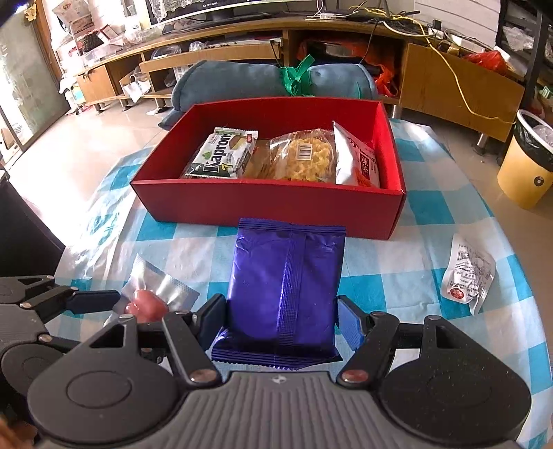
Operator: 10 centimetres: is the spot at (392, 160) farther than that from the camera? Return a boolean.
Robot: true
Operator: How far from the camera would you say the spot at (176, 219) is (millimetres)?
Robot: 286
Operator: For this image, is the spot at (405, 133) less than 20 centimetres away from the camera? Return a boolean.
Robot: false
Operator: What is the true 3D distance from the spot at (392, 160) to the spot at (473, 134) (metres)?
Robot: 0.999
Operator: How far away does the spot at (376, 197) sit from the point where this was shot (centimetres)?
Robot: 20.1
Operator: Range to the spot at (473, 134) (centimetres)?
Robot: 80.1
